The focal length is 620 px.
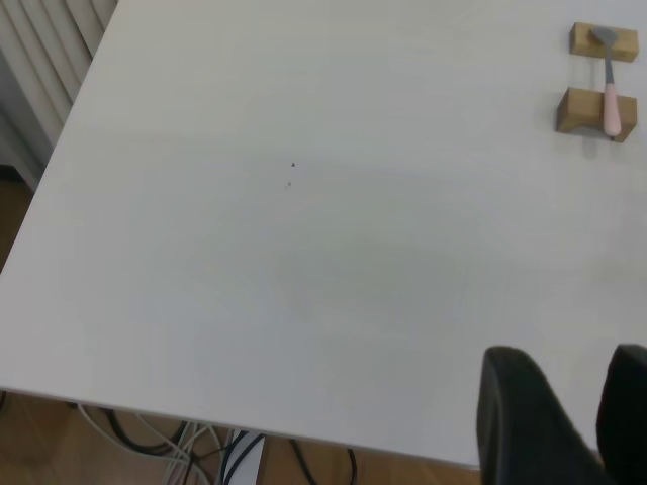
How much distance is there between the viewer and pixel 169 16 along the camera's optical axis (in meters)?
0.640

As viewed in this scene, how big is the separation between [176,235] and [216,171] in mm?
72

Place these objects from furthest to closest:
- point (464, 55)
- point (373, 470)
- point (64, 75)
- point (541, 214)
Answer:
point (373, 470)
point (64, 75)
point (464, 55)
point (541, 214)

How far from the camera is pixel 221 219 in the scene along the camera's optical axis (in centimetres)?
53.0

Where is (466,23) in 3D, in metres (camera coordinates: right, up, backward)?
(0.138, 0.230, -0.634)

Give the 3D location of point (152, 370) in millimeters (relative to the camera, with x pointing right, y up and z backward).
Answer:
(-134, -91, -470)

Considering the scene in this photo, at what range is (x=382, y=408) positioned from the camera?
0.456 m

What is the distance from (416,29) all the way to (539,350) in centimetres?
34.5

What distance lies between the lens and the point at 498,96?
1.941ft

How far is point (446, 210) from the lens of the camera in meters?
0.534

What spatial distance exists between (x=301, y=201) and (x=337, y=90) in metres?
0.129

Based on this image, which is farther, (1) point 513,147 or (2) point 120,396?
(1) point 513,147

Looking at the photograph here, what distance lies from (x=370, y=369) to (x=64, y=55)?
614 mm

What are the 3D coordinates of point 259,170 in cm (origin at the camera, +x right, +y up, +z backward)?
(-6.4, 7.1, -55.4)

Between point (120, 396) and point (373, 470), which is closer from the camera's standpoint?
point (120, 396)

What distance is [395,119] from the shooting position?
57.9 cm

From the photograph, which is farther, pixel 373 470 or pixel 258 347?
pixel 373 470

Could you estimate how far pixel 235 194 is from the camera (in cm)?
54.2

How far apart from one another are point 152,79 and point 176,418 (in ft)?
1.082

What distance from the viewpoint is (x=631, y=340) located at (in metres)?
0.480

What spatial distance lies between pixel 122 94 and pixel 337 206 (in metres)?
0.238

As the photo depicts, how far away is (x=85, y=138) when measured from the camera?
1.870 feet

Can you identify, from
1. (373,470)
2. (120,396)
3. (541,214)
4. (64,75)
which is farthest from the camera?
(373,470)
